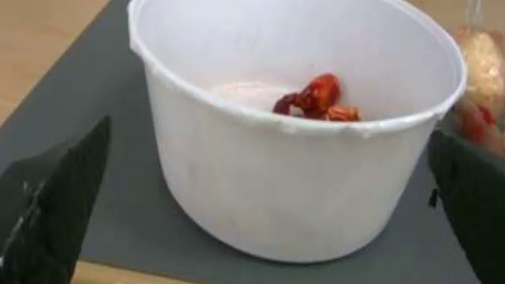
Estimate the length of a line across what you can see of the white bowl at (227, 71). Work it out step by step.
Physical size ~ 20.0 cm
Edges: (128, 14), (409, 176)
Apparent size = sqrt((409 - 128)**2 + (176 - 14)**2) = 324 px
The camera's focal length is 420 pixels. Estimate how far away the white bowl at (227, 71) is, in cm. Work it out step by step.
Depth = focal length * physical size / apparent size = 420 * 20.0 / 324 = 25.9 cm
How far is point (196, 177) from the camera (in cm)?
26.3
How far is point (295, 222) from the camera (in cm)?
25.7
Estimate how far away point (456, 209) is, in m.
0.11
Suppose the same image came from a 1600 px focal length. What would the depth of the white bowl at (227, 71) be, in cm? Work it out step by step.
Depth = focal length * physical size / apparent size = 1600 * 20.0 / 324 = 98.8 cm
